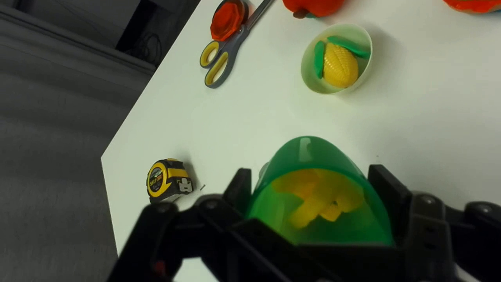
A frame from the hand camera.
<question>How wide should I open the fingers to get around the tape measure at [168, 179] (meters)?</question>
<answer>Side to side, the width of the tape measure at [168, 179] is about 0.074 m.</answer>
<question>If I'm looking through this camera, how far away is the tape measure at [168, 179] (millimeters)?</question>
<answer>The tape measure at [168, 179] has a depth from the camera of 454 mm.</answer>
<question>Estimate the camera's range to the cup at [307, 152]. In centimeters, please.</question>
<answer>In camera coordinates, the cup at [307, 152] has a depth of 15.5 cm.</answer>
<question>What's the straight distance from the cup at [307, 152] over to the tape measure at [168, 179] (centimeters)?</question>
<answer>The cup at [307, 152] and the tape measure at [168, 179] sit about 34.4 cm from each other.</answer>
